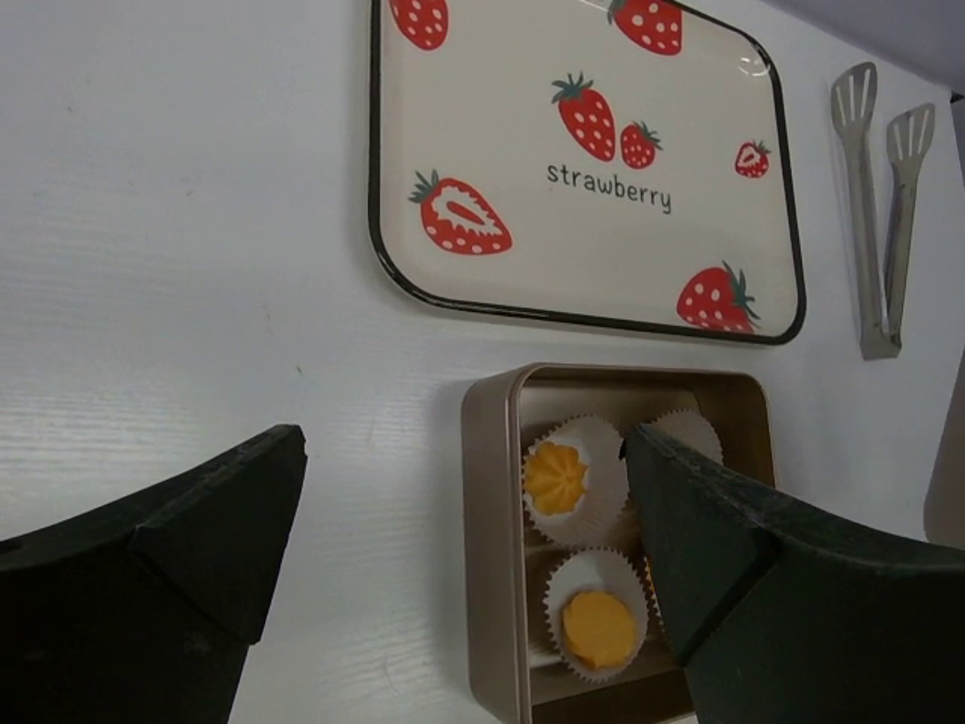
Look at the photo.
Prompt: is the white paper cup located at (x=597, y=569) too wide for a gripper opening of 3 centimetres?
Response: yes

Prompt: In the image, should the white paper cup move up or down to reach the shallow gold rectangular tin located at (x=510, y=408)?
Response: up

